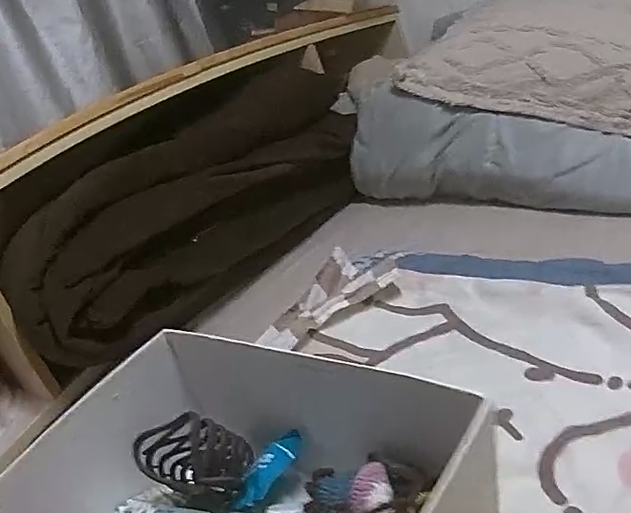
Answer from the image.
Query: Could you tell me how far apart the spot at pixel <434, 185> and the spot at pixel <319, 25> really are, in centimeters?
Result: As the crow flies, the spot at pixel <434, 185> to the spot at pixel <319, 25> is 43.3cm.
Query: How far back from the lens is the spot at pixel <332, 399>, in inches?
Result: The depth of the spot at pixel <332, 399> is 12.7in.
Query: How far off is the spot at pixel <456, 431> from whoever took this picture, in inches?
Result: The estimated depth of the spot at pixel <456, 431> from the camera is 10.5in.
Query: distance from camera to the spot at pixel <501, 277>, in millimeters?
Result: Relative to the camera, the spot at pixel <501, 277> sits at a depth of 517mm.
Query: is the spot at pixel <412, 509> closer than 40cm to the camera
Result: Yes.
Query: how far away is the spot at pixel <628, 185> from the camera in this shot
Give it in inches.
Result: Seen from the camera, the spot at pixel <628, 185> lies at a depth of 24.6in.
